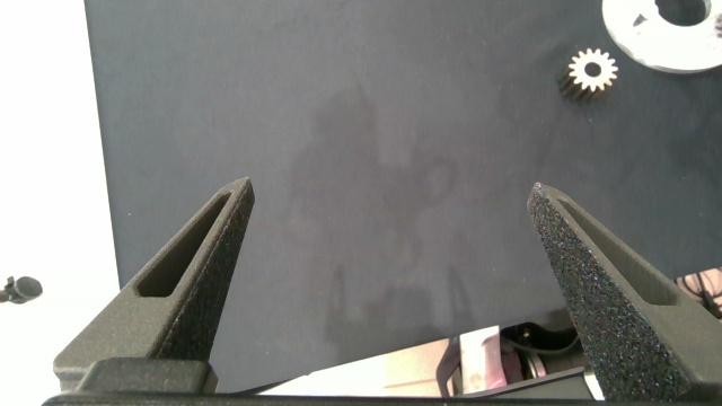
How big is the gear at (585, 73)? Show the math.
Physical size ≈ 4.1 cm
Opposite edges: (568, 65), (610, 86)
Apparent size = √((610 − 568)² + (86 − 65)²) = 47 px
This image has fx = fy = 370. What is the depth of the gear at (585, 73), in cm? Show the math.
Depth = focal length × physical size / apparent size = 370 × 4.1 / 47 = 32.3 cm
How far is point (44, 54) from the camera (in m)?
0.410
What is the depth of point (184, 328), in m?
0.075
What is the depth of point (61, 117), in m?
0.394
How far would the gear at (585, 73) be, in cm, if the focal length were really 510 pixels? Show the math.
Depth = focal length × physical size / apparent size = 510 × 4.1 / 47 = 44.5 cm
